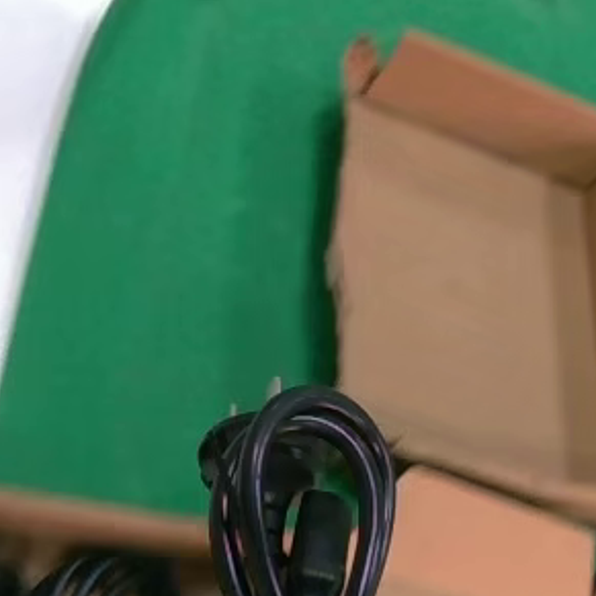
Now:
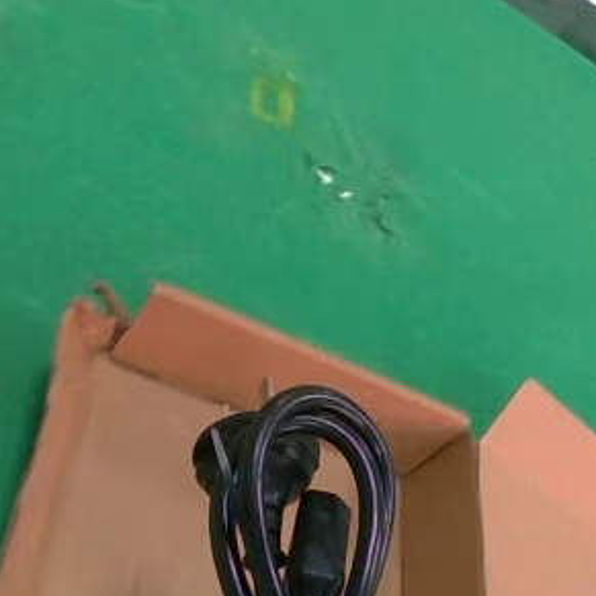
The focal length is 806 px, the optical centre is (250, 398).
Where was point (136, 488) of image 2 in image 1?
[396, 190]
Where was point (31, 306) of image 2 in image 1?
[304, 66]
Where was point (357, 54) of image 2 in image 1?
out of view
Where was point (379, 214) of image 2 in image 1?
out of view
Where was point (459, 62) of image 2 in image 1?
out of view
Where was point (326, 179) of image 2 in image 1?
out of view
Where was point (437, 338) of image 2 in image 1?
out of view
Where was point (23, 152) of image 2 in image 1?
out of view
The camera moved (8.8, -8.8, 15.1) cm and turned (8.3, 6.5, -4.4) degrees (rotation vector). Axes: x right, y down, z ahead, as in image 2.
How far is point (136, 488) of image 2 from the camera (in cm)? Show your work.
Same point in image 1: (396, 190)
Lens distortion: small
Corrected for the turn = (396, 190) rotated by (-8.3, -6.5, 4.4) degrees = (311, 321)
Parallax in x = 311 - 136 = 175 px
Pixels from centre = 311 - 250 = 61 px
Depth = (focal length * move right - pixels from centre * move ahead) / parallax = (806 * 8.8 - 61 * 15.1) / 175 = (7092.8 - 921.1) / 175 = 6171.7 / 175 = 35.3 cm
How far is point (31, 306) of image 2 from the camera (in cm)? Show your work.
Same point in image 1: (304, 66)
Lens distortion: small
Corrected for the turn = (304, 66) rotated by (-8.3, -6.5, 4.4) degrees = (232, 198)
Parallax in x = 232 - 31 = 201 px
Pixels from centre = 232 - 250 = -18 px
Depth = (focal length * move right - pixels from centre * move ahead) / parallax = (806 * 8.8 - (-18) * 15.1) / 201 = (7092.8 - (-271.8)) / 201 = 7364.6 / 201 = 36.6 cm
